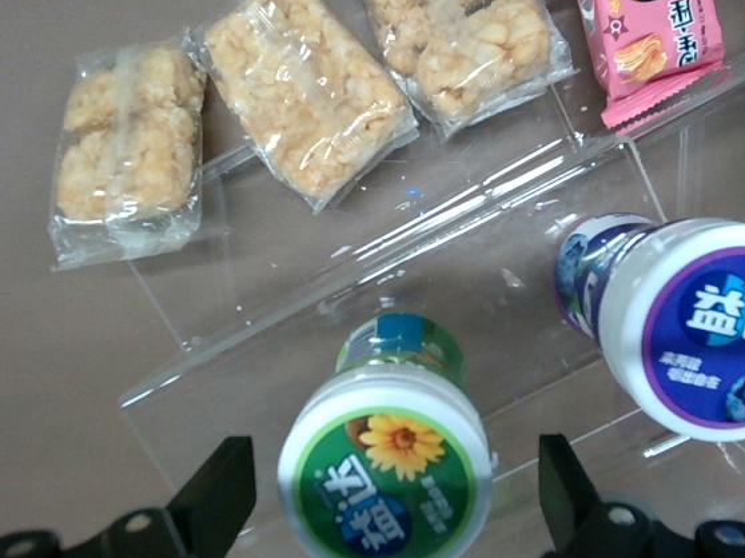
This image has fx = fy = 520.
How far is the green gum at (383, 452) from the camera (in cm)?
12.9
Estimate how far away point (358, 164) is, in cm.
23.5
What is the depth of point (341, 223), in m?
0.286
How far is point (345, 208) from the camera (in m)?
0.285
